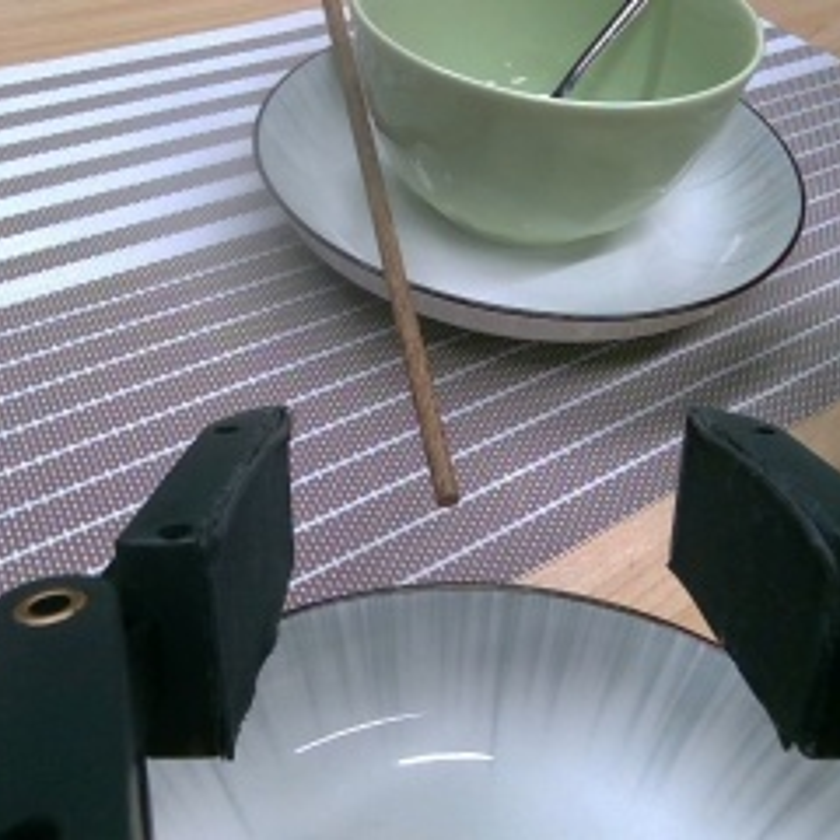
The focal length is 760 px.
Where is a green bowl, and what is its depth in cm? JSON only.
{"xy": [540, 166], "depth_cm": 20.2}
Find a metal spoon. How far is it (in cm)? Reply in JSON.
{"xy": [610, 33], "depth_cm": 25.2}
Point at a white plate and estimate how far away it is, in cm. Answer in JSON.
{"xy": [628, 285], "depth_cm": 24.4}
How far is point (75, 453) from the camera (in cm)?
19.8
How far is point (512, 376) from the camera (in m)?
0.226
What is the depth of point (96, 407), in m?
0.208
